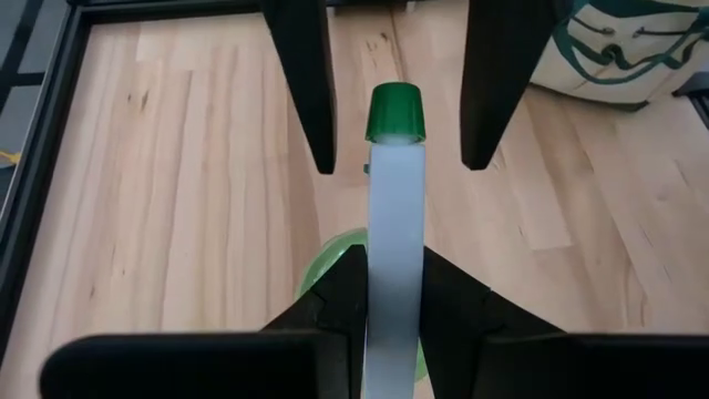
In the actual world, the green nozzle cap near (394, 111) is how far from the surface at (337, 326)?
5.3 cm
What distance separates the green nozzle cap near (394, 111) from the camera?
8.8 cm
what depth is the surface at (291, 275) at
33.5 cm
